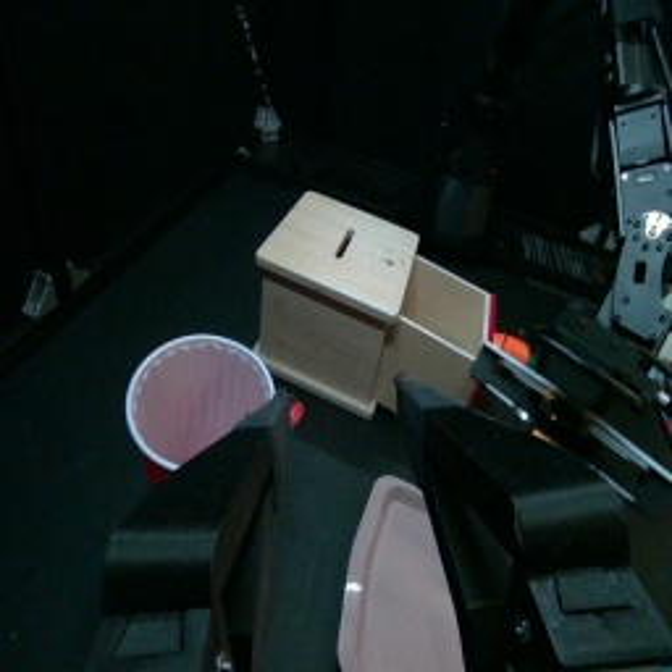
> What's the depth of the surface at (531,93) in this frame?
approximately 83.7 cm
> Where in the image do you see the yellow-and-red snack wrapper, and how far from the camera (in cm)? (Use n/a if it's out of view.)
n/a
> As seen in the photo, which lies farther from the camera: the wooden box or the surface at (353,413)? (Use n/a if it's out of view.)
the surface at (353,413)
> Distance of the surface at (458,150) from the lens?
approximately 67.4 cm
